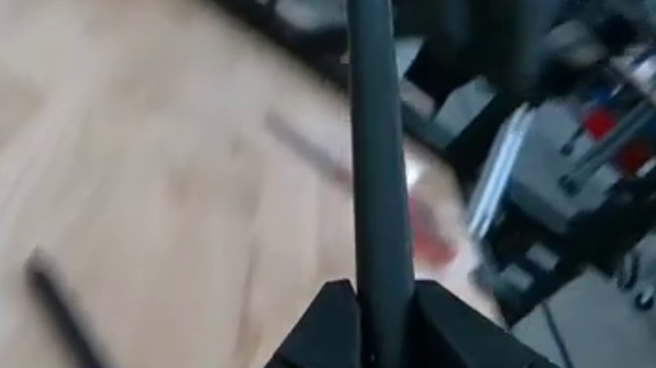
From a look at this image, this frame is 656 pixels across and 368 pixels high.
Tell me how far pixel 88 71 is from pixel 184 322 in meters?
0.19

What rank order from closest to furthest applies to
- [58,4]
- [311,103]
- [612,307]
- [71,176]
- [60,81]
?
[71,176]
[60,81]
[58,4]
[311,103]
[612,307]

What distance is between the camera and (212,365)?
275mm

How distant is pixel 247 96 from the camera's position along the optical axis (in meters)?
0.50

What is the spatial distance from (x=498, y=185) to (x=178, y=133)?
1.188ft

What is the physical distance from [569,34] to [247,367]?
21.3 centimetres

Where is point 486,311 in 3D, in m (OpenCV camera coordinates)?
(0.131, 0.105, 0.495)

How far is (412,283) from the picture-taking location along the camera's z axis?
0.10m

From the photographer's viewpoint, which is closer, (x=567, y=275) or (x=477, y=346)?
(x=477, y=346)

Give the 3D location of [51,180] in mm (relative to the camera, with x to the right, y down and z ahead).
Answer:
(-135, -2, 296)

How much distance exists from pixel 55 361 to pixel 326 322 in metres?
0.18

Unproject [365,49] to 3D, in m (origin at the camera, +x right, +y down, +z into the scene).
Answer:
(0.007, -0.026, 0.119)

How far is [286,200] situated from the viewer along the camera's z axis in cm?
42.2

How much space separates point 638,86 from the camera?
13.910 feet

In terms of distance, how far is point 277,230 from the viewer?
387 mm

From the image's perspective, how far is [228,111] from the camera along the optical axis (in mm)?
461

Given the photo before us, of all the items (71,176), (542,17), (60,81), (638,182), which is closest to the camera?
(542,17)

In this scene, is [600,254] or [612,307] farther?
[612,307]

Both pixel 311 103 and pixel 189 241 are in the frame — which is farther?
pixel 311 103

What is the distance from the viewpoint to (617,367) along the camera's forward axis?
9.358 ft

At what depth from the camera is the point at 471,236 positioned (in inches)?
23.15

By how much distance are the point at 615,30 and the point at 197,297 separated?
0.23 metres

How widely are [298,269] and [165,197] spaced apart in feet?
0.30
